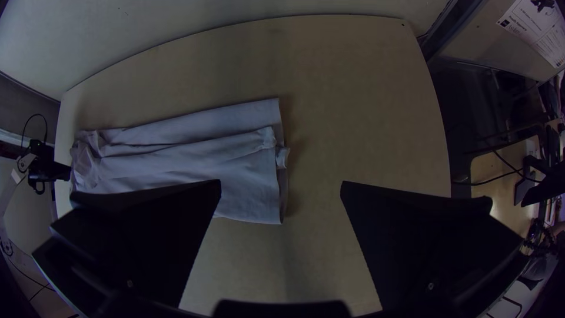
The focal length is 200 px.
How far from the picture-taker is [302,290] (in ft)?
0.885

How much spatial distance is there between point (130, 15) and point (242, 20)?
0.264 meters

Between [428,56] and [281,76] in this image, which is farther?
[428,56]

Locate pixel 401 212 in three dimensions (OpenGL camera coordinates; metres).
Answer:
(0.041, -0.027, -0.057)

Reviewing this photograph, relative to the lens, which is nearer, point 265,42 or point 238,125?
point 238,125

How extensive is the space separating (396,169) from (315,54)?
24.8 cm

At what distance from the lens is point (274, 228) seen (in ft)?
0.974

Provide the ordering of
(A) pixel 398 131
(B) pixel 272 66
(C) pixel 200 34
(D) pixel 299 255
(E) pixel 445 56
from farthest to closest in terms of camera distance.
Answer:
(E) pixel 445 56 > (C) pixel 200 34 > (B) pixel 272 66 > (A) pixel 398 131 > (D) pixel 299 255

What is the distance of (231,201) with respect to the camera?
305mm

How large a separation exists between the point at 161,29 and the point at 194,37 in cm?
9.5

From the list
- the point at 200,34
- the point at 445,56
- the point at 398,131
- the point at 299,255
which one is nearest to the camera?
the point at 299,255

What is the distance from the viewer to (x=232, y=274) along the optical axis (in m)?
0.284

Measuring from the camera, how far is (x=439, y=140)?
0.972 ft

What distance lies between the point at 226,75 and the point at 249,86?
52 mm

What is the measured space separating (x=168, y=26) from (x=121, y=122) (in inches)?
9.69

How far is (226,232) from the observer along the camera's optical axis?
0.985ft

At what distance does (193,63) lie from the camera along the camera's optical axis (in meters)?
0.368

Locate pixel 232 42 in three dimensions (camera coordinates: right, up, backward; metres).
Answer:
(-0.098, 0.186, -0.369)

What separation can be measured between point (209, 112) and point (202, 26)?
0.221 metres

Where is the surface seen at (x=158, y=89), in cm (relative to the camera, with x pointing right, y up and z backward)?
(-26.2, 9.5, -36.5)

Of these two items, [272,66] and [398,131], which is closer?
[398,131]

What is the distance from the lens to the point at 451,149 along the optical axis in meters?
0.477

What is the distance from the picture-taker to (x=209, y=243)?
29.8cm
